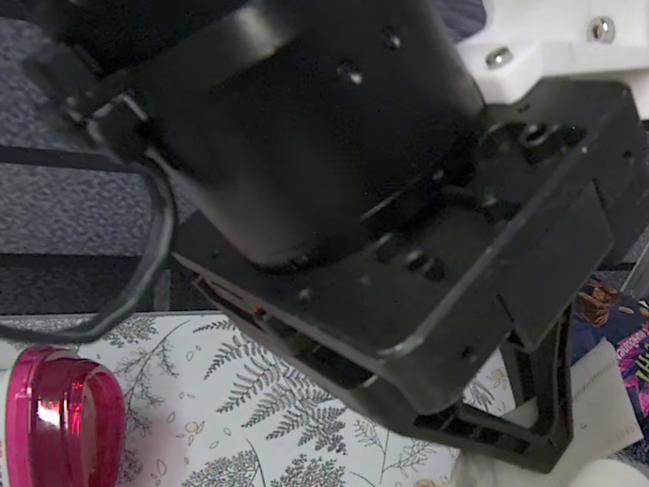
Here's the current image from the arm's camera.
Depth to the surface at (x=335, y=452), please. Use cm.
Approx. 46.6 centimeters
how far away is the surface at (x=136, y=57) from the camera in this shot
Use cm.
Approx. 10.7 centimeters
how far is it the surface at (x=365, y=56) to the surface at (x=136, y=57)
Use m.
Approx. 0.032 meters
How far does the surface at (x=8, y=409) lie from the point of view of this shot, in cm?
Approx. 35.9 centimeters
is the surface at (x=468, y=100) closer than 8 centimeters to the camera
No
